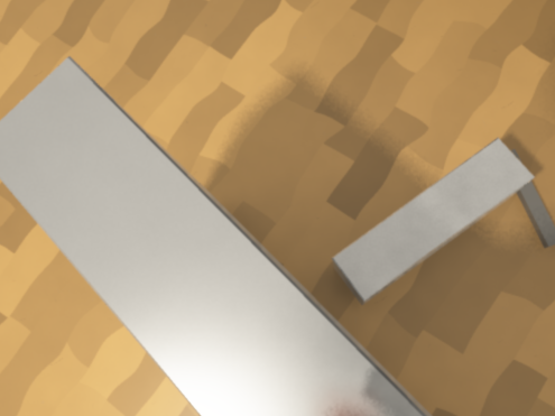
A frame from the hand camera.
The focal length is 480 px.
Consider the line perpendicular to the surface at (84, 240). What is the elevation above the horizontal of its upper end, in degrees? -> 90
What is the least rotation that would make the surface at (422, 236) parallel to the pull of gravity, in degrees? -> 90
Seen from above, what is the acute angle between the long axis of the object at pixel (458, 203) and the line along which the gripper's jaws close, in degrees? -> 35
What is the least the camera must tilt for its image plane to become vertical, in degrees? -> 73
